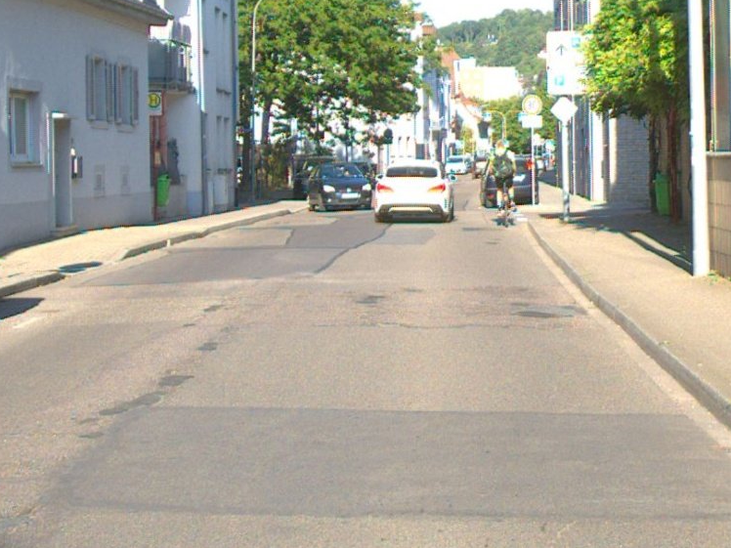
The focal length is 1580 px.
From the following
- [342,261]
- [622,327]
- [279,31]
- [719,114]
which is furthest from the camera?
[279,31]

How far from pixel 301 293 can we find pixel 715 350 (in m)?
7.51

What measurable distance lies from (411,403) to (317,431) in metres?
1.10

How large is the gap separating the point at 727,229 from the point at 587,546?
11.2 m

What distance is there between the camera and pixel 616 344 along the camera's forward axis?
13534 millimetres

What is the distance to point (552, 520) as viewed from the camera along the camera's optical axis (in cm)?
709

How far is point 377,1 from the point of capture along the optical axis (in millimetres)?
75851

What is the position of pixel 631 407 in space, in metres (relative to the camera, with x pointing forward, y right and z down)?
(10.08, 1.70, 0.81)

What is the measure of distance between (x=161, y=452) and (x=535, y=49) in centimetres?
2513

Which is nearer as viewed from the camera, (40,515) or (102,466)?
(40,515)

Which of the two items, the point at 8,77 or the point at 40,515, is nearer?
the point at 40,515

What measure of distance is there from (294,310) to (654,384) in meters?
6.02

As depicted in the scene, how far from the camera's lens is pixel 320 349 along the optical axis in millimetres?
13232

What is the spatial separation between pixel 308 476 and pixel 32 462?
1.63 meters

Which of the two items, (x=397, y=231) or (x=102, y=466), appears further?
(x=397, y=231)

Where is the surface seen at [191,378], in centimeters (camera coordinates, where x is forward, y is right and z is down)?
(1153, -125, 71)

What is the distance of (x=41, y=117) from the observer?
29.5 metres

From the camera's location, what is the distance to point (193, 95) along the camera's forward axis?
143 ft

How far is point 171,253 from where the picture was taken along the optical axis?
2832cm

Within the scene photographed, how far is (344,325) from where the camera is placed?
48.7ft

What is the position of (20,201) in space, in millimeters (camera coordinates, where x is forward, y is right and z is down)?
(27968, -6030, -1225)

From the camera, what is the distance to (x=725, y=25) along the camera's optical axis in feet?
56.9

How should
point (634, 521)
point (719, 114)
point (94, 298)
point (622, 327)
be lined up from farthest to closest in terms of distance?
point (94, 298) → point (719, 114) → point (622, 327) → point (634, 521)
